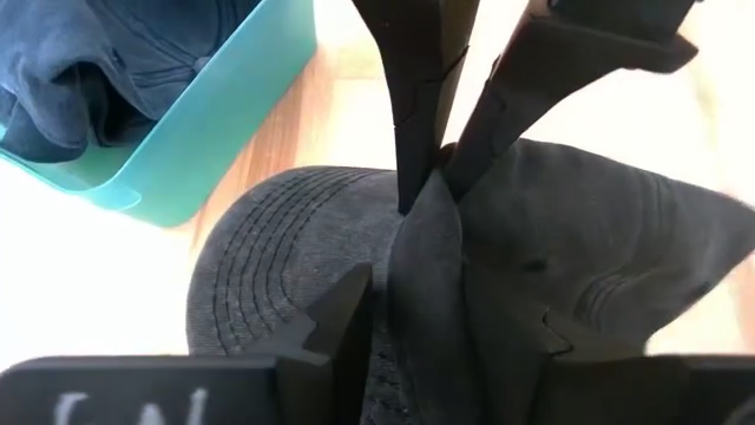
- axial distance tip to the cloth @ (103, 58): 2.6 inches.
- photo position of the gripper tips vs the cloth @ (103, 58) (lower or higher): Lower.
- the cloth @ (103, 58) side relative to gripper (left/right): Left.
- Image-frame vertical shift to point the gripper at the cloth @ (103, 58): Up.
